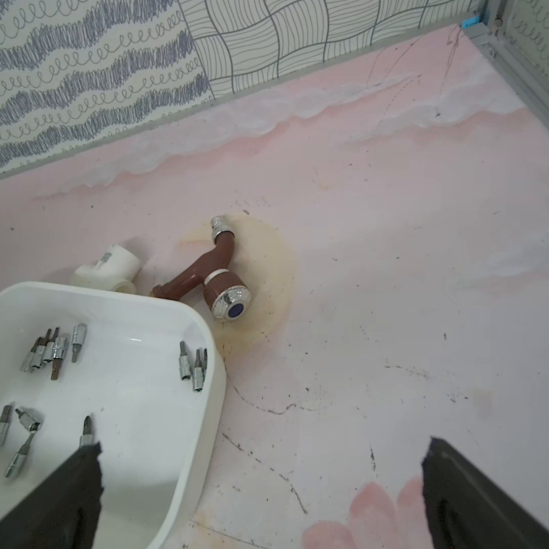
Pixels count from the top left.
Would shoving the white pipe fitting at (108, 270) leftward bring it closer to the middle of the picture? No
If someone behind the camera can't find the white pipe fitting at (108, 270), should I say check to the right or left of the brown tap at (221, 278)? Left
